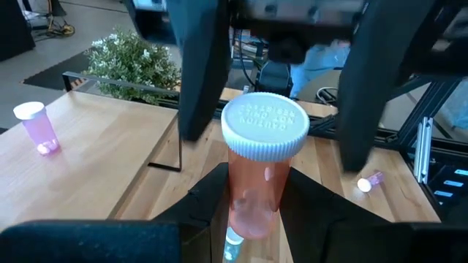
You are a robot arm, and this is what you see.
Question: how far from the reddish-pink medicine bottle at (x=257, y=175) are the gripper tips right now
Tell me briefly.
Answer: The reddish-pink medicine bottle at (x=257, y=175) is located 3.2 cm from the end effector's fingertips.

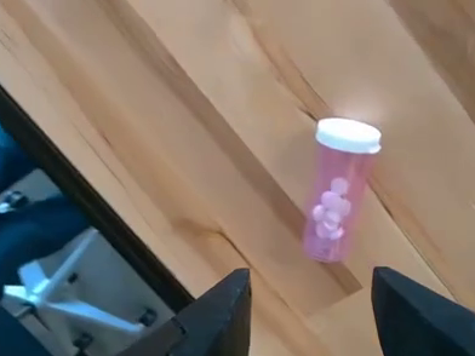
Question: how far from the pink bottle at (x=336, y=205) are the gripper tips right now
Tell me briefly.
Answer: The pink bottle at (x=336, y=205) is located 8.7 cm from the end effector's fingertips.

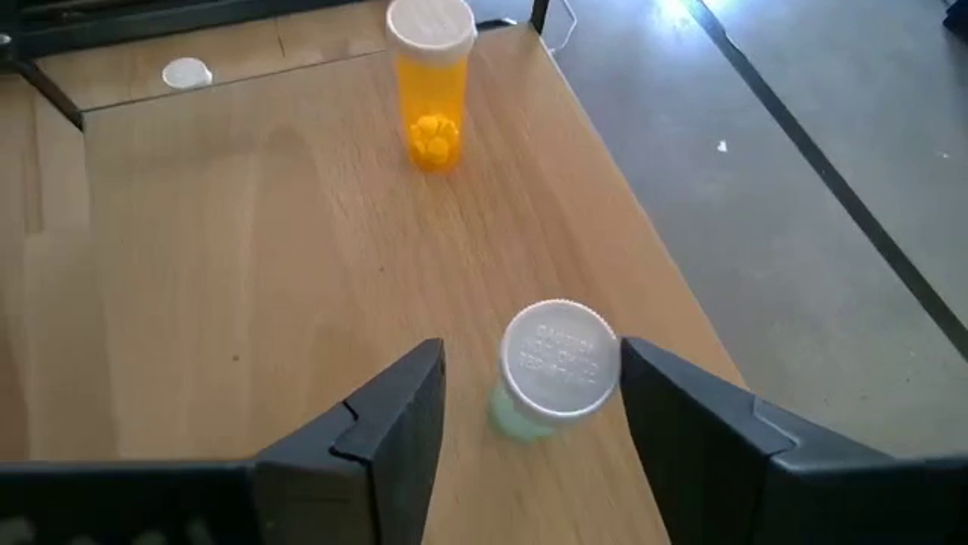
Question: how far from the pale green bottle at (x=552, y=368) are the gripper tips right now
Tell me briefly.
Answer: The pale green bottle at (x=552, y=368) is located 0.6 cm from the end effector's fingertips.

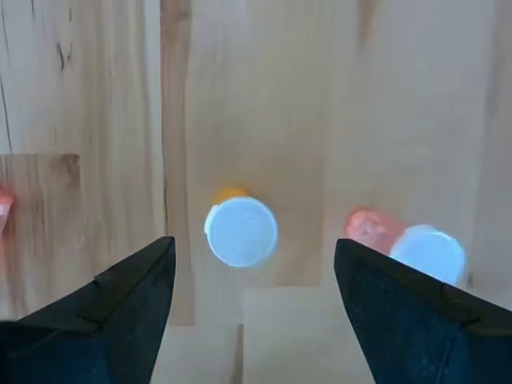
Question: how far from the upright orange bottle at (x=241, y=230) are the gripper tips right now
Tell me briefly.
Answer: The upright orange bottle at (x=241, y=230) is located 2.6 cm from the end effector's fingertips.

